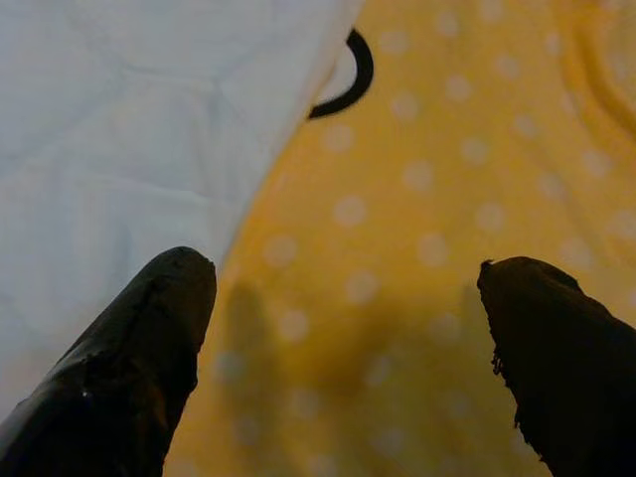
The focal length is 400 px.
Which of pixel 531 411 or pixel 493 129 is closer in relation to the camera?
pixel 531 411

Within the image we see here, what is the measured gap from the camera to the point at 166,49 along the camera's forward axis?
0.562 feet

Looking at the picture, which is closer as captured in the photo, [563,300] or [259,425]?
[563,300]

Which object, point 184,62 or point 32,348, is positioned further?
point 184,62

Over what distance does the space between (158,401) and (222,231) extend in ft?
0.284

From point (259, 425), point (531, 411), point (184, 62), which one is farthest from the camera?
point (184, 62)

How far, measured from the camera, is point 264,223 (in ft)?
0.481

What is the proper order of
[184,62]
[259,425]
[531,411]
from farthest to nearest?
[184,62] > [259,425] > [531,411]

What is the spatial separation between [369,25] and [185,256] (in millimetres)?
123

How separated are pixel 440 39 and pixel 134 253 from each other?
0.146 m

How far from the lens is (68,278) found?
0.142 m

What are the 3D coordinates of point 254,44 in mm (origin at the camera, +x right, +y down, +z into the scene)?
(-28, -82, 174)

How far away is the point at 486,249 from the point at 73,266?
0.148m

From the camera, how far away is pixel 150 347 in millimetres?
67

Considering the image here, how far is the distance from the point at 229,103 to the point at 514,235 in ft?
0.397

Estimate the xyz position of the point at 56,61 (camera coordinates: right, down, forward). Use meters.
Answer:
(-0.110, -0.073, 0.167)

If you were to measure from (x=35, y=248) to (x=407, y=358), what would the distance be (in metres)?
0.137

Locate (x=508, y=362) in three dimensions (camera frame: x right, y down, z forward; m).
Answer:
(0.042, 0.028, 0.088)

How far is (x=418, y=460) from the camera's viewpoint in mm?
130

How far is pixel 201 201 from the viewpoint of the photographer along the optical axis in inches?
5.94

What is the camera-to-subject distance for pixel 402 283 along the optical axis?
0.143 meters

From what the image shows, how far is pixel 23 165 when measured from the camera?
0.498 ft

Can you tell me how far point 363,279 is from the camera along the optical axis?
143 millimetres
